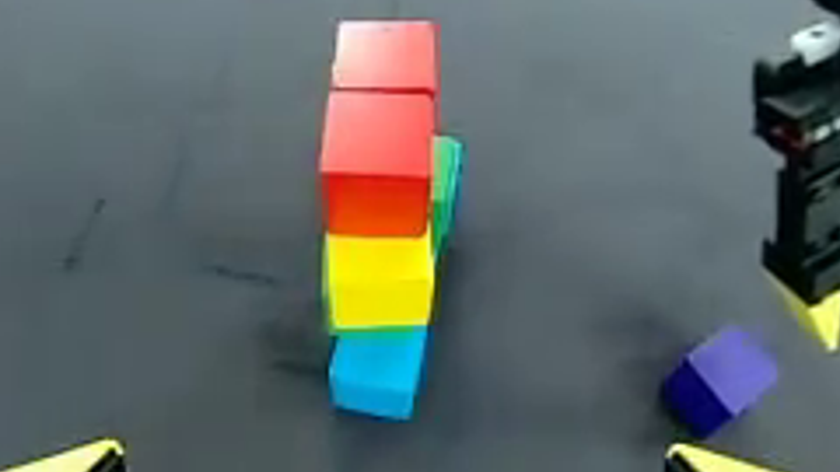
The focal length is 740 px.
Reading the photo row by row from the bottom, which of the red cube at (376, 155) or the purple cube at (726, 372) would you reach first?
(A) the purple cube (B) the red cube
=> (A)
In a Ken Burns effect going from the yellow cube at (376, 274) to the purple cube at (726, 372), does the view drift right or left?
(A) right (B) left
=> (A)
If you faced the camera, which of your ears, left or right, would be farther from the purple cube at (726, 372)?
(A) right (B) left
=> (A)
